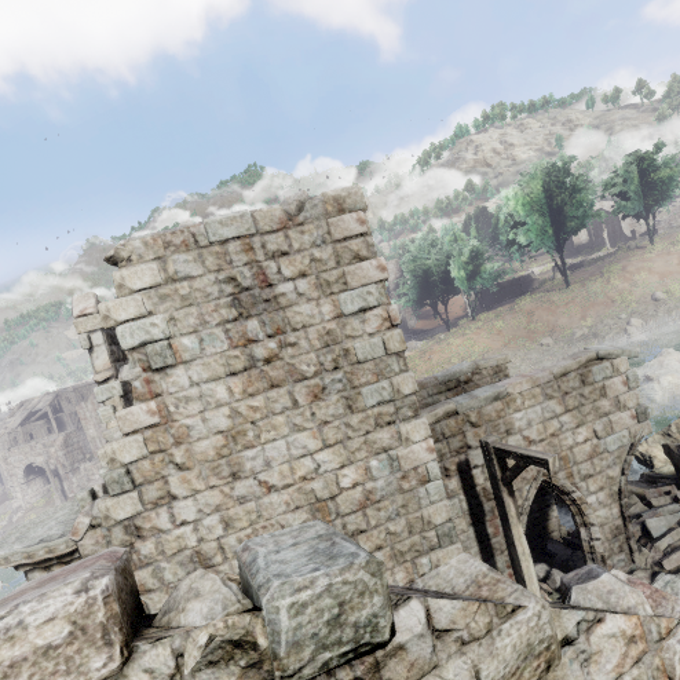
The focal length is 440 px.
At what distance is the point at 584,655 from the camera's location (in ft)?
10.2

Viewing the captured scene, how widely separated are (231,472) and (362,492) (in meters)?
2.30

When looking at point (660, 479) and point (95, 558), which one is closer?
point (95, 558)

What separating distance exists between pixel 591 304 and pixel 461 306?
88.0 ft

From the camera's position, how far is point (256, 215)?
7260 millimetres

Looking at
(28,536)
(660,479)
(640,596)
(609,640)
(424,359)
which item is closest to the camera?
(609,640)

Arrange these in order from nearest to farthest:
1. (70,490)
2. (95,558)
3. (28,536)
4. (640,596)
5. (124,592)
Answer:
1. (124,592)
2. (95,558)
3. (640,596)
4. (28,536)
5. (70,490)

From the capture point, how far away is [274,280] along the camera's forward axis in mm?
7320

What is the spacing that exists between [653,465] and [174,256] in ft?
59.0

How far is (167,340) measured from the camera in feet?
22.3

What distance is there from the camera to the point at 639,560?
10.5 meters

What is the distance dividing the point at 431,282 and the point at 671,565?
42.7m

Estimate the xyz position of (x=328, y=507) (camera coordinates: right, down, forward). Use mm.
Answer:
(-208, 2904, 7495)

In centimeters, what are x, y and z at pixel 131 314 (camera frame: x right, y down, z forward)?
(-320, -38, 671)

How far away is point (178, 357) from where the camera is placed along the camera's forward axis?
272 inches

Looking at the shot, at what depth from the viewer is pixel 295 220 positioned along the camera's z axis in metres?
7.42

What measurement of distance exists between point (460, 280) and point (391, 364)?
137 ft

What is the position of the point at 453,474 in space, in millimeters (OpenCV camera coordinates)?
(2421, 2882, 9335)

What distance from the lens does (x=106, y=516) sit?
21.5 ft

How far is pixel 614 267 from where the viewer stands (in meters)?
42.4

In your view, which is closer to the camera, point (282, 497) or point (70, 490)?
point (282, 497)

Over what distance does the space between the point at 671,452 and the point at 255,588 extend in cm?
1496
